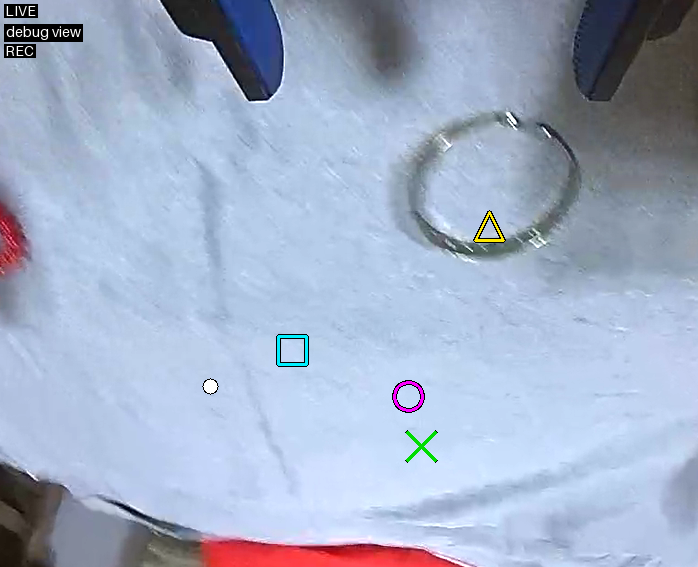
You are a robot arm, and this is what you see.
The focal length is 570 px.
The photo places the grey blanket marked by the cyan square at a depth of 285 millimeters.
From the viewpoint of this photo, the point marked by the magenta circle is 309 millimeters away.
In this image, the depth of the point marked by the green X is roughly 358 millimeters.
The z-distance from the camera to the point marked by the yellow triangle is 213 millimeters.
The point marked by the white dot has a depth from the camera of 324 millimeters.
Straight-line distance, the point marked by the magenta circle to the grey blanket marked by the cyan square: 72 millimeters.
